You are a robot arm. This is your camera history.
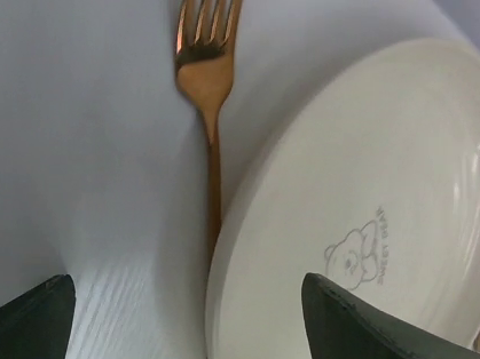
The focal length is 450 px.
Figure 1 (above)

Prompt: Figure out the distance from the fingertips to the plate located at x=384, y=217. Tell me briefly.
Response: 0.119 m away.

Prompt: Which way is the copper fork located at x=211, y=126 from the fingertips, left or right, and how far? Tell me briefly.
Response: My estimate is 0.008 m right.

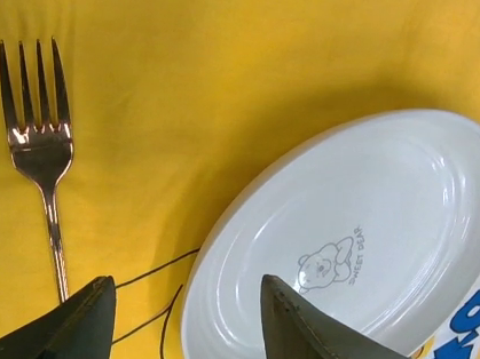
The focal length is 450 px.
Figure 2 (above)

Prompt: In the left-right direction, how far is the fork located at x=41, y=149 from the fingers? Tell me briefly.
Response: Roughly 0.056 m left.

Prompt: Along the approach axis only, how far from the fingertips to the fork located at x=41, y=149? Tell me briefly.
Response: 0.051 m forward.

